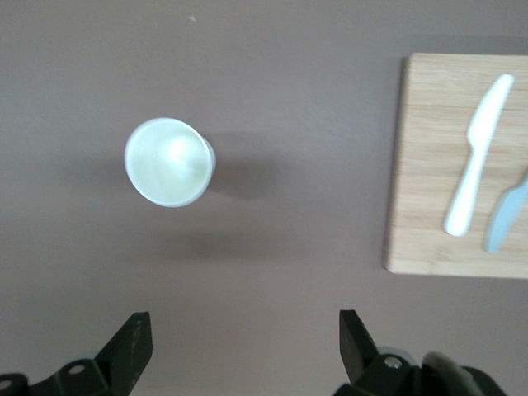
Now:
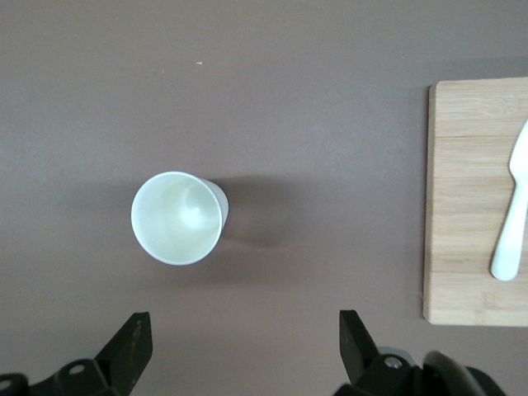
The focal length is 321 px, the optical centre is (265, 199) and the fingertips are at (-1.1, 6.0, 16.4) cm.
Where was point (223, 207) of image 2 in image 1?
[212, 158]
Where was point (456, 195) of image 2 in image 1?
[421, 158]
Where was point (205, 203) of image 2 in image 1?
[195, 152]
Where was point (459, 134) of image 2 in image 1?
[428, 104]
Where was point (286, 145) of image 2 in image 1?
[272, 105]
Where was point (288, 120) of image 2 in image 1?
[274, 80]
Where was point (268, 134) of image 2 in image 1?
[255, 93]
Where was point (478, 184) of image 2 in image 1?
[440, 150]
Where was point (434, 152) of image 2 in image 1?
[404, 118]
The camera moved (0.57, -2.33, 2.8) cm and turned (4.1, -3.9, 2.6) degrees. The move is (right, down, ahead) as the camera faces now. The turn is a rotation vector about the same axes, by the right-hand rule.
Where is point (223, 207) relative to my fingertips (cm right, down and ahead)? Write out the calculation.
In image 1: (212, 158)
Lens distortion: small
Without the rotation = (212, 158) rotated by (-4.1, 3.9, -2.6) degrees = (233, 183)
Shift in y = 183 − 207 = -24 px
Pixels from centre = 183 − 199 = -16 px
Depth = (focal length × move down − pixels from centre × move ahead) / shift = (321 × (-2.33) − (-16) × 2.8) / (-24) = (-747.93 − (-44.8)) / (-24) = -703.13 / (-24) = 29.3 cm
Right of the camera = (x − centre x) × depth / focal length = (223 − 265) × 29.3 / 321 = -3.8 cm
Down from the camera = (y − centre y) × depth / focal length = (207 − 199) × 29.3 / 321 = 0.7 cm
From the fingertips = (right, down, depth) − fingertips = (-3.8, 0.7, 29.3) − (-1.1, 6.0, 16.4) = (-2.7, -5.3, 12.9) cm
Between the fingers? no
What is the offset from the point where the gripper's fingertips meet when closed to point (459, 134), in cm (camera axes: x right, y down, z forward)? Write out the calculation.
In image 1: (428, 104)
Lens distortion: small, but the shift is too small to rely on once the turn is undone
Depth by eye ≈ 29.8 cm
Right of the camera ≈ 18.3 cm
Down from the camera ≈ -6.1 cm
From the fingertips = (right, down, depth) − fingertips = (18.3, -6.1, 29.8) − (-1.1, 6.0, 16.4) = (19.4, -12.1, 13.4) cm
Between the fingers? no
